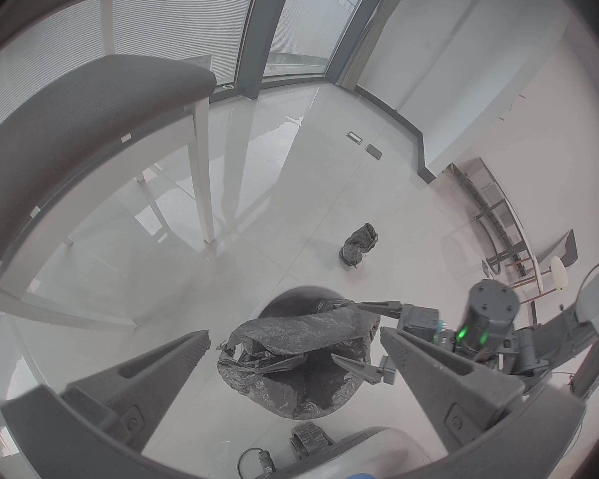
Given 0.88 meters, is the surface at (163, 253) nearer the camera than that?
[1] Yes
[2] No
1
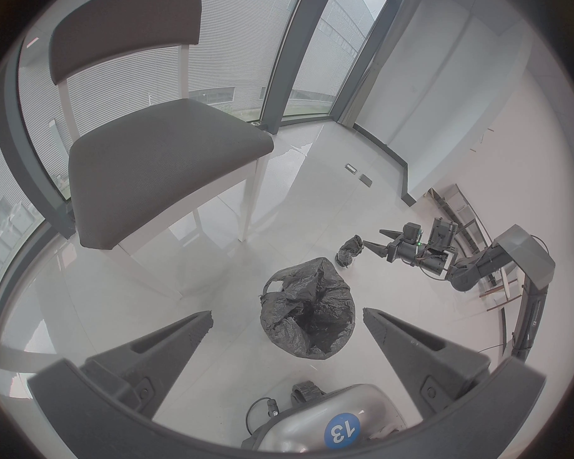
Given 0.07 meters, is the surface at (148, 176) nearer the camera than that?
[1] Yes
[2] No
2
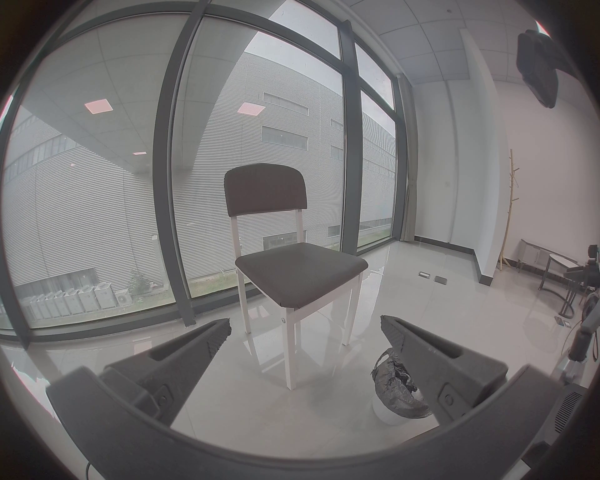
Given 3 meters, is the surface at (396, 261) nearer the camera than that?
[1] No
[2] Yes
2
